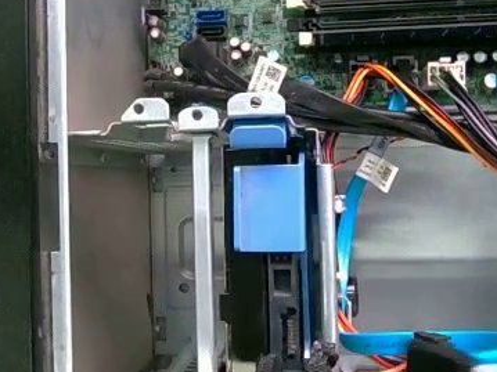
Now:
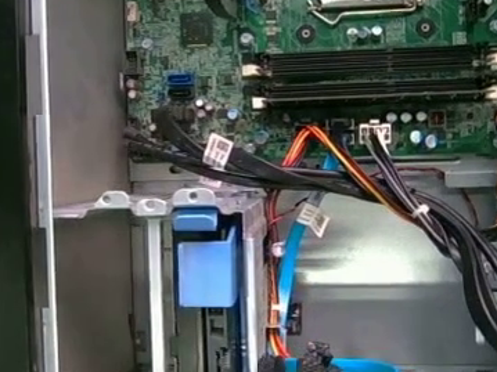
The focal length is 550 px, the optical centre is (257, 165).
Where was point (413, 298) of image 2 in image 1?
[483, 275]
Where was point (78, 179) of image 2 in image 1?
[95, 111]
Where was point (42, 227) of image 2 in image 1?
[52, 142]
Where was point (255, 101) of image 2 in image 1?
[302, 37]
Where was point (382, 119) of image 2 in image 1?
[454, 58]
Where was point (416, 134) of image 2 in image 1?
[491, 78]
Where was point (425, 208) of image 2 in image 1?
out of view
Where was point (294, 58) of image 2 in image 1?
out of view
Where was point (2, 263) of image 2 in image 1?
out of view
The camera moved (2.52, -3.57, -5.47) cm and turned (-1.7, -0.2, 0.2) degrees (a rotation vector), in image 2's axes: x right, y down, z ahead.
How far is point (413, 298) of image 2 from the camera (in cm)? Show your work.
In image 1: (483, 275)
Lens distortion: small
With the camera's turn undone = (483, 275) rotated by (1.7, 0.2, -0.2) degrees = (484, 257)
Disparity in x = 484 - 413 = 71 px
Pixels from centre = 484 - 257 = 227 px
Depth = (focal length * move right - pixels from centre * move ahead) / disparity = (550 * 2.52 - 227 * (-5.47)) / 71 = (1386 - (-1241.69)) / 71 = 2627.69 / 71 = 37.0 cm
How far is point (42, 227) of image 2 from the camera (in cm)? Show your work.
In image 1: (52, 142)
Lens distortion: small
With the camera's turn undone = (52, 142) rotated by (1.7, 0.2, -0.2) degrees = (54, 126)
Disparity in y = 126 - 227 = -101 px
Pixels from centre = 126 - 165 = -39 px
Depth = (focal length * move down - pixels from centre * move ahead) / disparity = (550 * (-3.57) - (-39) * (-5.47)) / (-101) = (-1963.5 - 213.33) / (-101) = -2176.83 / (-101) = 21.6 cm
